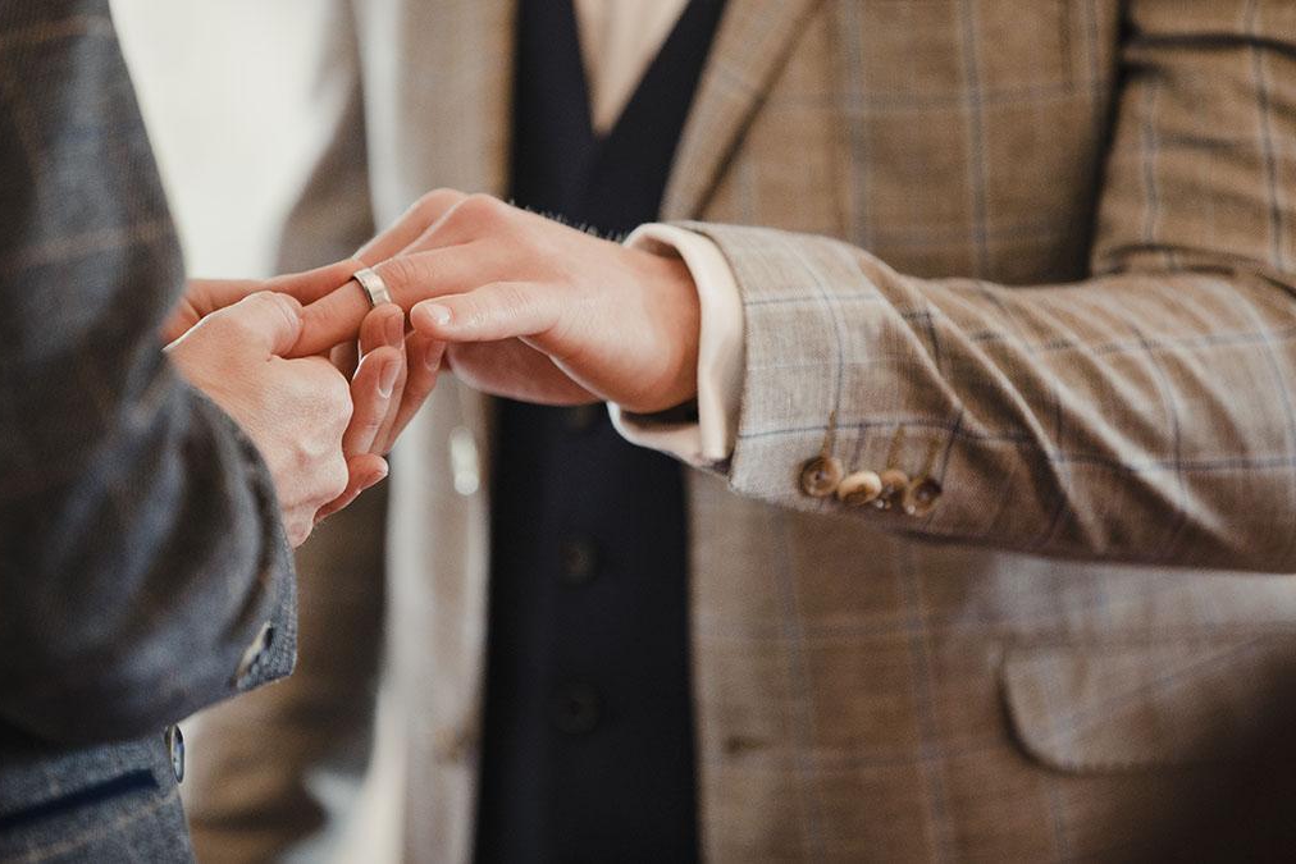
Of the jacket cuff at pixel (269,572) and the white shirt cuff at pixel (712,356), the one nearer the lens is the jacket cuff.
